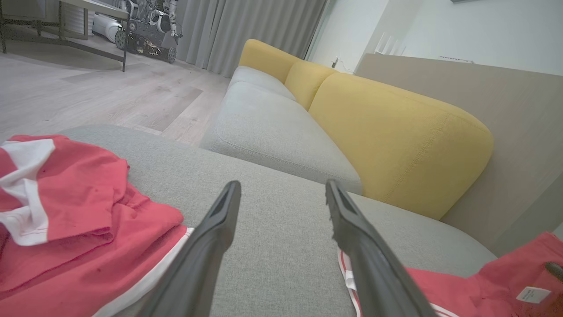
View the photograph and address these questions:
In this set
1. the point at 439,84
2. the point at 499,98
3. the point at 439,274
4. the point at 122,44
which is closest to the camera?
the point at 439,274

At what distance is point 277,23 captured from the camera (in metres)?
3.197

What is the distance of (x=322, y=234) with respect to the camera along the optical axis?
1.077 ft

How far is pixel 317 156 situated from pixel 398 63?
1.056m

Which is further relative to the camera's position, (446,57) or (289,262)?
(446,57)

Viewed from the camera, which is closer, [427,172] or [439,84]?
[427,172]

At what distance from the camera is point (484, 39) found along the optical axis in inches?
43.13

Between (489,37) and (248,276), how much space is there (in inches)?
64.39

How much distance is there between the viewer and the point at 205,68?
3.345m

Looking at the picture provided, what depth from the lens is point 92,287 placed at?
0.456 ft

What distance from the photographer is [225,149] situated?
604mm

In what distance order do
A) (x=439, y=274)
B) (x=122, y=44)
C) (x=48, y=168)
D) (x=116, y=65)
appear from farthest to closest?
(x=122, y=44), (x=116, y=65), (x=439, y=274), (x=48, y=168)

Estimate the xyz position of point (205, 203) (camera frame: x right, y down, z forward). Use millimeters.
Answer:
(-105, 49, 297)

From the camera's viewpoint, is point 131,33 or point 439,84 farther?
point 131,33

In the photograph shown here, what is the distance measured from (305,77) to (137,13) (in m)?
2.451

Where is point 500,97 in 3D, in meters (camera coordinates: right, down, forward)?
(0.793, -0.255, 0.741)

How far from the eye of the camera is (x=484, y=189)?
71.6 centimetres

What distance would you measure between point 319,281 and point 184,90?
2.186 metres

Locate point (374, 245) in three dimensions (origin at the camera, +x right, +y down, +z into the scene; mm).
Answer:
(30, 25, 68)

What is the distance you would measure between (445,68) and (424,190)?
0.690 meters

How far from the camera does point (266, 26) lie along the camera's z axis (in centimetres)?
319.8

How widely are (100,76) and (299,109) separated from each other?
1482 mm

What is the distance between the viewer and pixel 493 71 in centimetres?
78.3
